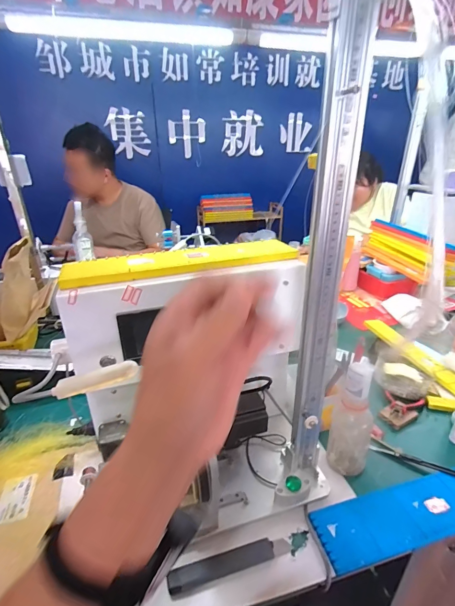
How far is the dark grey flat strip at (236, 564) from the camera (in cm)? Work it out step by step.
Edge pixels: (167, 587), (290, 544)
True size ≈ 17.7 cm
Apparent size = √((290 - 167)² + (587 - 544)²) = 130 px
Focal length ≈ 330 px
Distance = focal length · true size / apparent size = 330 · 17.7 / 130 = 44.9 cm
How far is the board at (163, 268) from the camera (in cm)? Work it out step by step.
Edge pixels: (58, 277), (295, 249)
True size ≈ 36.5 cm
Apparent size = √((295 - 58)² + (277 - 249)²) = 239 px
Distance = focal length · true size / apparent size = 330 · 36.5 / 239 = 50.4 cm
